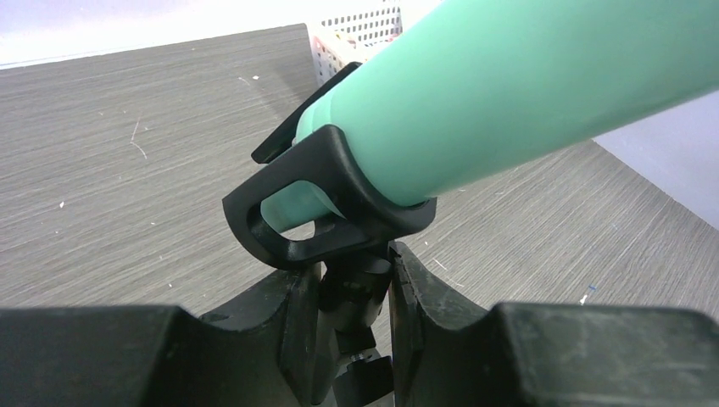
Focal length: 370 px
> Where along the depth axis is point (386,340), counting from the camera?
A. 9 cm B. 16 cm C. 29 cm D. 5 cm
C
> How far does the camera sit from point (530,208)?
A. 43 cm B. 74 cm
A
> How far back from the lens is point (702,190)?
A. 49 cm B. 77 cm C. 31 cm D. 121 cm
A
> Is point (144,243) more in the foreground than point (445,264)?
A. Yes B. No
A
> I need to know which of point (20,224) and point (262,22) is farther from the camera.
A. point (262,22) B. point (20,224)
A
> What's the straight distance from point (445,264) over to point (20,224)?
A. 18 cm B. 36 cm C. 9 cm
B
